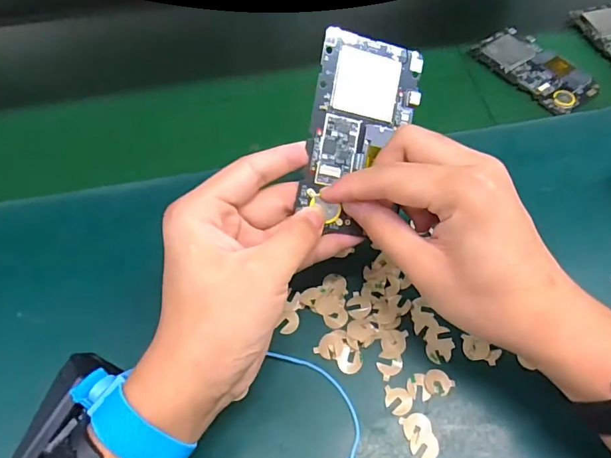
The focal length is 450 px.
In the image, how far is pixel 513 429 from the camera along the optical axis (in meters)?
0.278

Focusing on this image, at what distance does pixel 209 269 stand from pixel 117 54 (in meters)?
0.767

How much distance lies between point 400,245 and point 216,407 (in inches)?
5.22

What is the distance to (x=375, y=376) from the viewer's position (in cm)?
30.2

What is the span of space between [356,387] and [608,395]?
0.147m

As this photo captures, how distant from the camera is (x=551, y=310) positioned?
0.706ft

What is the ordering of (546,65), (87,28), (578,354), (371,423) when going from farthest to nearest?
(87,28) → (546,65) → (371,423) → (578,354)

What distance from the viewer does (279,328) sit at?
323 mm

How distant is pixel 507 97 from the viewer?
42.8 centimetres

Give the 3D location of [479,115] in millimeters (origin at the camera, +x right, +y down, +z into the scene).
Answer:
(171, -112, 429)

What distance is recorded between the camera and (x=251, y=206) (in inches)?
10.82

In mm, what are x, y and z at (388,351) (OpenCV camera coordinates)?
(58, 85, 309)

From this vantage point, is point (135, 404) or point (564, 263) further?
point (564, 263)

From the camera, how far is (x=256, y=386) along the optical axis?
0.304m

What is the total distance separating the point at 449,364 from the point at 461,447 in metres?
0.052

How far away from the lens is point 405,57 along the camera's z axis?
0.953 ft

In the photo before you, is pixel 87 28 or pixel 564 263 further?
pixel 87 28

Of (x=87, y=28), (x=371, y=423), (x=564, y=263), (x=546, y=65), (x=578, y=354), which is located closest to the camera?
(x=578, y=354)

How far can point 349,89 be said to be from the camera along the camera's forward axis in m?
0.285

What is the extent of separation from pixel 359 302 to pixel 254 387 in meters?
0.092

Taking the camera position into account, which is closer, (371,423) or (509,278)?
(509,278)

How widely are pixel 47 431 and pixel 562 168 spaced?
1.361ft

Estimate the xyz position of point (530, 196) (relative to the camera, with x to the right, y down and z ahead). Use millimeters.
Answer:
(192, -28, 370)
